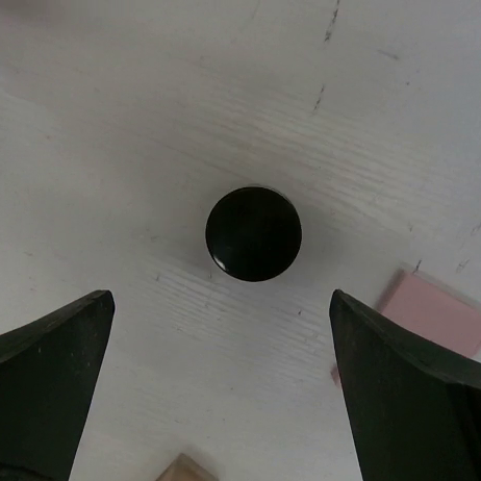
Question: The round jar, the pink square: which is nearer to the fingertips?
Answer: the round jar

